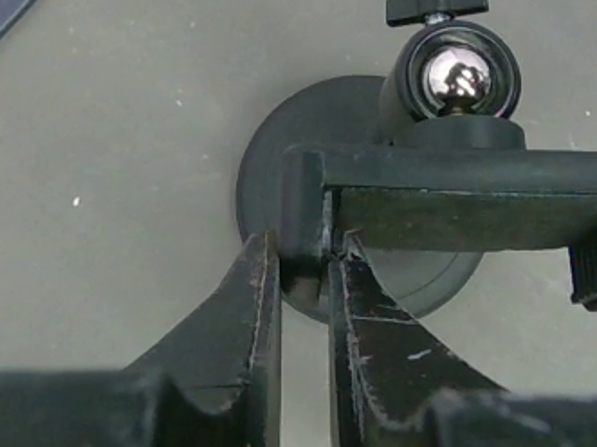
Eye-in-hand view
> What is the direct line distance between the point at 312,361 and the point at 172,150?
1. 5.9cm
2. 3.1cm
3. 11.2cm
3
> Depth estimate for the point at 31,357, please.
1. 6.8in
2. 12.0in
2
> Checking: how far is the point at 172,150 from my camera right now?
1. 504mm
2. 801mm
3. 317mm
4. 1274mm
3
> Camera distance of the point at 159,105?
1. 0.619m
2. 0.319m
2
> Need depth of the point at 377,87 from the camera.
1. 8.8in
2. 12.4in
2
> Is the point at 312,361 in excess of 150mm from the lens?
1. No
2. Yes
2
